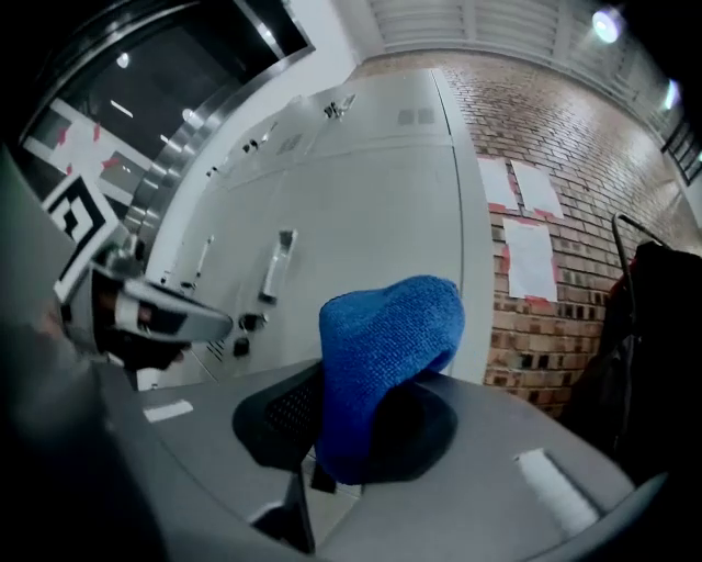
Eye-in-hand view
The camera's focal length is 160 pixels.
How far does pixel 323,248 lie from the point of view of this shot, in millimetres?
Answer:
about 199 millimetres
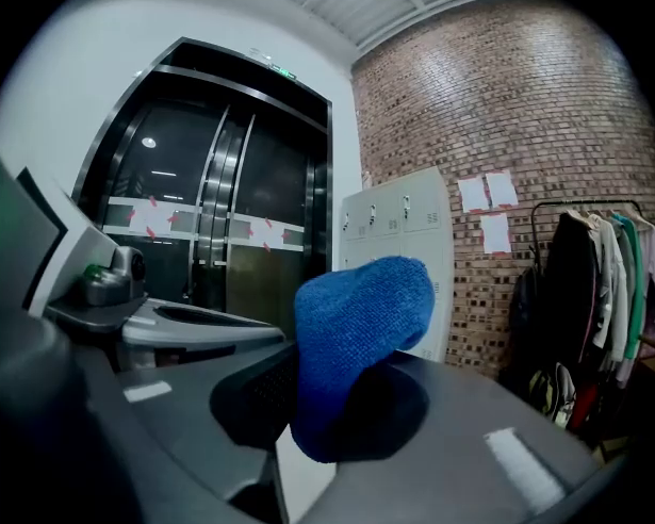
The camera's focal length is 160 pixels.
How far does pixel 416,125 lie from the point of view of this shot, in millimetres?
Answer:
about 1325 millimetres
